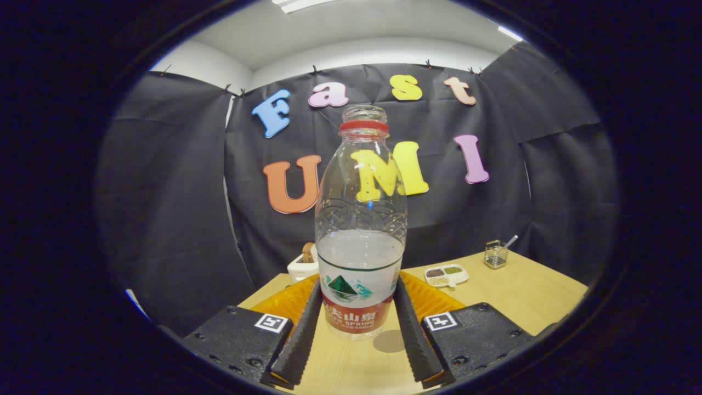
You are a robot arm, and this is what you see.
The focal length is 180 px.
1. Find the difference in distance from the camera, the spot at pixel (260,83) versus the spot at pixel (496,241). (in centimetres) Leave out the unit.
35.7
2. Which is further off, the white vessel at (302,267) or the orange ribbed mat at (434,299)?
white vessel
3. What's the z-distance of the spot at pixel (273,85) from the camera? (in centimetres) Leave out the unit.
87.8
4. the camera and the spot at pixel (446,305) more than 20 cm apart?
Nope
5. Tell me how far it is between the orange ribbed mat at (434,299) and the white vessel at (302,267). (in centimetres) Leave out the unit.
52.3
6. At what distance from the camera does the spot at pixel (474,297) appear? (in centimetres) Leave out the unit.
38.7
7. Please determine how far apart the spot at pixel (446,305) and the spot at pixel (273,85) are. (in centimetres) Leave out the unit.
143.7
